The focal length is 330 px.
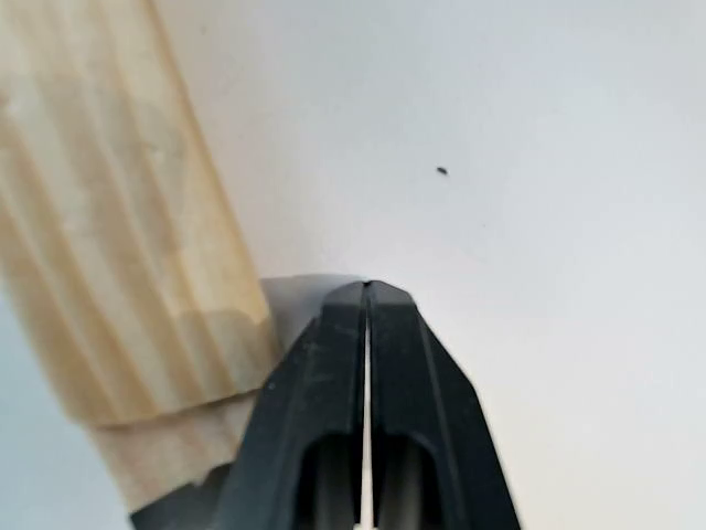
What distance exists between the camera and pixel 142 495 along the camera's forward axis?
80 mm

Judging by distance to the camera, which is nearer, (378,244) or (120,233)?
(120,233)

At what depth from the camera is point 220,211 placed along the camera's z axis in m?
0.077

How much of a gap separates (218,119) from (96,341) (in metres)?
0.058

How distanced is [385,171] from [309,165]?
22 millimetres

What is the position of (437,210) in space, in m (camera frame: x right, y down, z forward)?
(0.024, -0.021, 0.101)

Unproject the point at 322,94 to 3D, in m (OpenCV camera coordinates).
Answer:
(-0.010, -0.050, 0.089)

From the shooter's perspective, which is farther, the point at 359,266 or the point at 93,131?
the point at 359,266

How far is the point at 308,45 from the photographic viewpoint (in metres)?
0.087

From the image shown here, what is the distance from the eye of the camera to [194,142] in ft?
0.242

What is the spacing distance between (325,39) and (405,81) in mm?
24

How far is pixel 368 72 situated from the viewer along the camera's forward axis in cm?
9.1

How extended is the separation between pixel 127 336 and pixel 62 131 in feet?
0.139

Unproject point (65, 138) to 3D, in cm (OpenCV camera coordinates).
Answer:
(-5.7, -2.8, 6.5)

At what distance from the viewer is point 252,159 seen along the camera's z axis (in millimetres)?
85

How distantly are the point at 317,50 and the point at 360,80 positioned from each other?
0.013 m

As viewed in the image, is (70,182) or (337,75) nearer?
(70,182)

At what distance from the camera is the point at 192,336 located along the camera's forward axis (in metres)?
0.076

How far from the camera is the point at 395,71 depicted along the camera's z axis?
0.093 metres

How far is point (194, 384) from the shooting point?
0.254ft

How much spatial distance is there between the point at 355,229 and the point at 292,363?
0.145 feet
